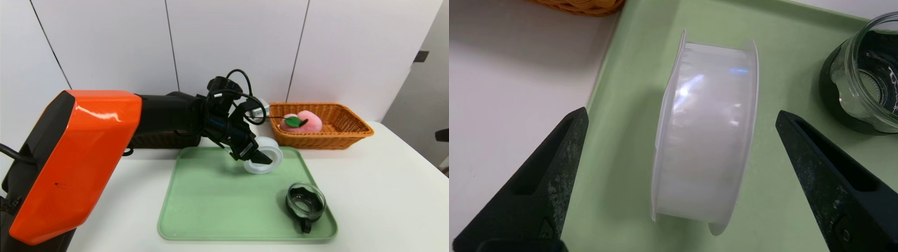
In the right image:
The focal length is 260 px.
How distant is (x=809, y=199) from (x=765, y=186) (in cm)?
9.6

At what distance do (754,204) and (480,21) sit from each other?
280 millimetres

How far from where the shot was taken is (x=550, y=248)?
5.9 cm

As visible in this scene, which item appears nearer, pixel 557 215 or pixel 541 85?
pixel 557 215

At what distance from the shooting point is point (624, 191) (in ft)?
0.626

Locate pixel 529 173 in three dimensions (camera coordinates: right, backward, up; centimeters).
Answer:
(-4.6, -8.0, -1.5)

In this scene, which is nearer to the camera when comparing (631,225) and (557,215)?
(557,215)

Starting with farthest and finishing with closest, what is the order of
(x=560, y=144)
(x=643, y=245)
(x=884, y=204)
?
(x=643, y=245)
(x=560, y=144)
(x=884, y=204)

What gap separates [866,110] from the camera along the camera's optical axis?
160 millimetres

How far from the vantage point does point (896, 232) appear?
2.57 inches

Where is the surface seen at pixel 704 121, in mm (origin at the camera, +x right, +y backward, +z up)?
(12, -99, 2)

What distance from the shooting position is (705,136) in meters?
0.099

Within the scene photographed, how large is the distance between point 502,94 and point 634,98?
113 millimetres

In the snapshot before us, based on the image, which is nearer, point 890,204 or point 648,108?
point 890,204

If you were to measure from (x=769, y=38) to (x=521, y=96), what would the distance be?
215 mm

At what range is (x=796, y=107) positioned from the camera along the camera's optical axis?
0.675 ft

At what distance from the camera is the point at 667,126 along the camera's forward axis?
0.098m

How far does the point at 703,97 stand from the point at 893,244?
6.9cm

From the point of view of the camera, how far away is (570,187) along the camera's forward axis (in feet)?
0.319

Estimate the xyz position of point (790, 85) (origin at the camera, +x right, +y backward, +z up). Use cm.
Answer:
(9.5, -21.0, 3.3)

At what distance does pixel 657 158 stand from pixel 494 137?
172 millimetres

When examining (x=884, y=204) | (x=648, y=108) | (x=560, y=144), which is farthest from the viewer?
(x=648, y=108)

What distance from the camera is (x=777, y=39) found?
0.716ft
